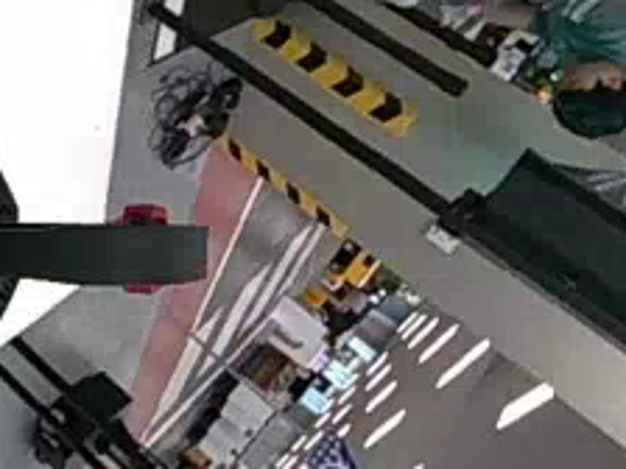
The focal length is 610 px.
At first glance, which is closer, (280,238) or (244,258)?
(244,258)

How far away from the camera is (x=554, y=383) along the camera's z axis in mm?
2772

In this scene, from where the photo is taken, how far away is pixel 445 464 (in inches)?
206.04

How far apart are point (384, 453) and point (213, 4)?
5603 millimetres

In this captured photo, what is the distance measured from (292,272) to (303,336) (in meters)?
2.140

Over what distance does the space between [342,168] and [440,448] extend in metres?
3.761

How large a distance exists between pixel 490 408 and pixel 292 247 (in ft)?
8.956

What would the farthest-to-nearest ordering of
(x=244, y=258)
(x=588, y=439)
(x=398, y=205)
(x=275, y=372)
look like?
(x=275, y=372) → (x=244, y=258) → (x=588, y=439) → (x=398, y=205)

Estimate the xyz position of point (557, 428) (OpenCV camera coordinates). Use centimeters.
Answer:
(157.9, 128.7, 428.8)

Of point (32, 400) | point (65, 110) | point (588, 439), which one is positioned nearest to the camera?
point (65, 110)

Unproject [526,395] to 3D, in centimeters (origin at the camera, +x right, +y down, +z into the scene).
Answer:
(163.8, 126.7, 506.8)

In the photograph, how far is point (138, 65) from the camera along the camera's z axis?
2.061 meters

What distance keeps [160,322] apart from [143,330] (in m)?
0.162

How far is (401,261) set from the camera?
9.304 feet

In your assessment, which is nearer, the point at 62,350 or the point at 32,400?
the point at 32,400

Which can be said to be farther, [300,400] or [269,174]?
[300,400]

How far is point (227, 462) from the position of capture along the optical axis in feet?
29.227

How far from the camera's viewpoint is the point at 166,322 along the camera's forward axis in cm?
479.5

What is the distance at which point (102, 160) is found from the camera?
2.273ft

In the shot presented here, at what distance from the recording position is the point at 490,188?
8.394 feet

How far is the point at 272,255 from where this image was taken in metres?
6.492

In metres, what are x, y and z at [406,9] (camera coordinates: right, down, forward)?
(0.382, -0.956, 2.693)

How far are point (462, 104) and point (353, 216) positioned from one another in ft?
2.144
